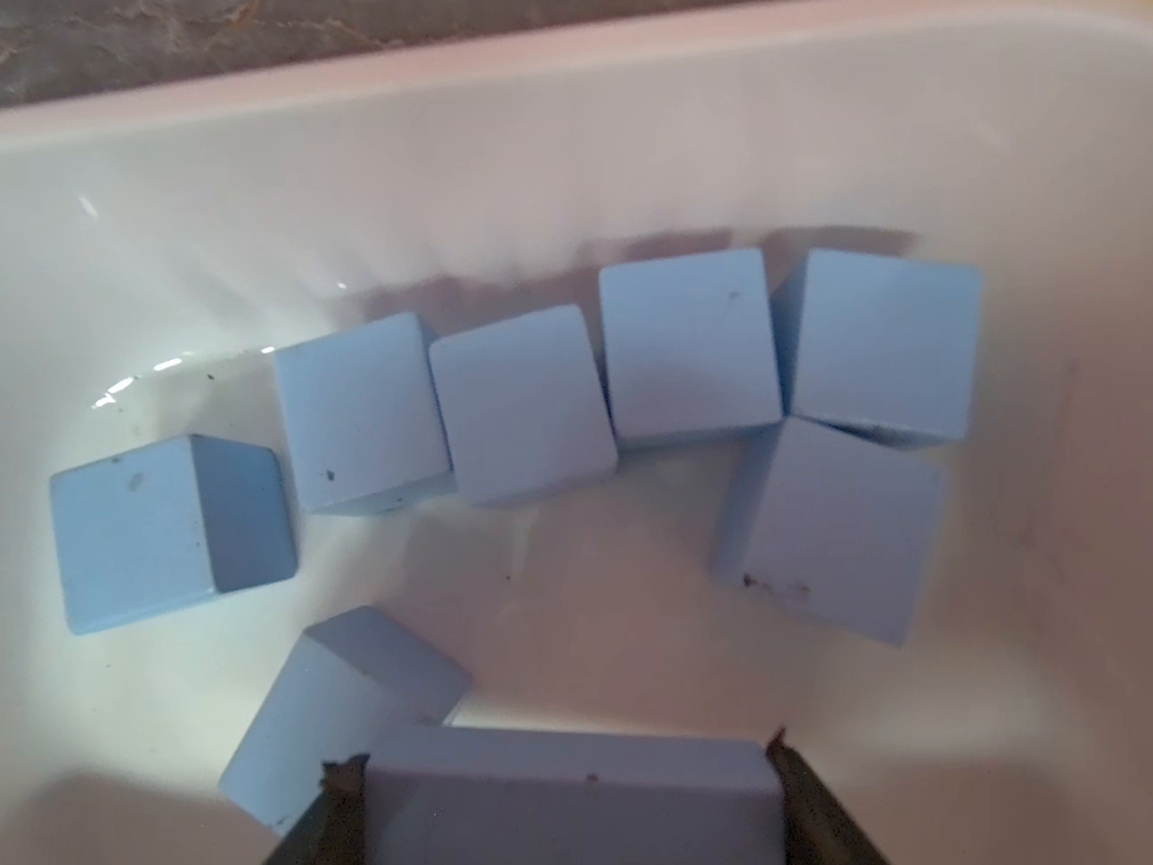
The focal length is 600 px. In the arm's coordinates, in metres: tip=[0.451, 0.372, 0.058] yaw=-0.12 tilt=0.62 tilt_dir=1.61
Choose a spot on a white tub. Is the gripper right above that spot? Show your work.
White tub: pixel (549, 60)
Going straight down, the gripper lands at: (563, 795)
Offset right in the image ~ 0.001 m
Offset up in the image ~ 0.096 m
Image right, in the arm's axes = (cos(yaw), sin(yaw)) = (cos(-0.12), sin(-0.12)) = (0.993, -0.120)
Image up, in the arm's axes = (-sin(yaw), cos(yaw)) = (0.120, 0.993)
Move = offset right * image right + offset up * image up = 0.001 * (0.993, -0.120) + 0.096 * (0.120, 0.993) = (0.013, 0.095) m
Goal = tip + move = (0.451, 0.372) + (0.013, 0.095) = (0.464, 0.467) m
Distance to move = sqrt(0.013**2 + 0.095**2) = 0.096 m
Lined up (within 0.02 m)? 0.096 >= 0.02, so no
